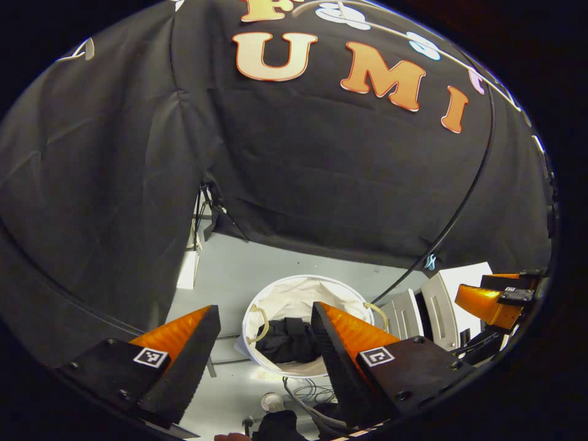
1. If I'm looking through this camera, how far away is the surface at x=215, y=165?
34.4 inches
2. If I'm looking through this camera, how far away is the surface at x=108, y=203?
15.7 inches
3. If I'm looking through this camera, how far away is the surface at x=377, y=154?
31.7 inches
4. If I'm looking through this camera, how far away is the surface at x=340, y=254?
48.6 inches
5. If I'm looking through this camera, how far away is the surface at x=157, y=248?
27.3 inches
